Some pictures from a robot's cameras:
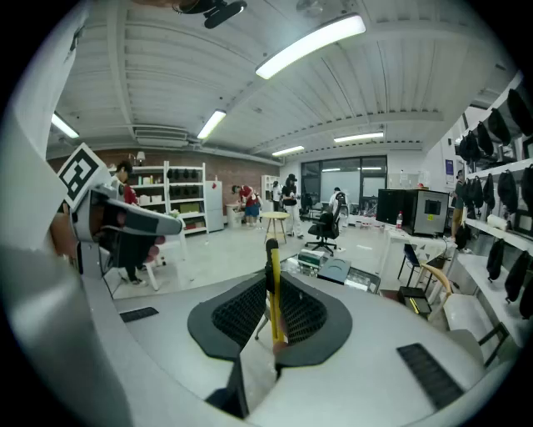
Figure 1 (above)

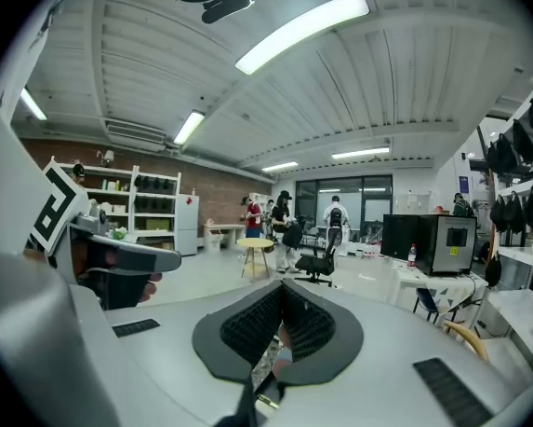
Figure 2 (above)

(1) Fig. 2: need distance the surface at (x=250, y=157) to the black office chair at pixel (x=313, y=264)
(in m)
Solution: 3.61
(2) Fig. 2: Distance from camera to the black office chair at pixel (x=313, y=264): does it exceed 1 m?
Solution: Yes.
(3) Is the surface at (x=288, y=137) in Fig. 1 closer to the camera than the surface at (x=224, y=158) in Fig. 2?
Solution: Yes.
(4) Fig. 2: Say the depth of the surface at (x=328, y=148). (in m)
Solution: 3.16
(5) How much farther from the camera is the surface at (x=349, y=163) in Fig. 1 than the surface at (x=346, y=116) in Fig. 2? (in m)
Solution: 2.11
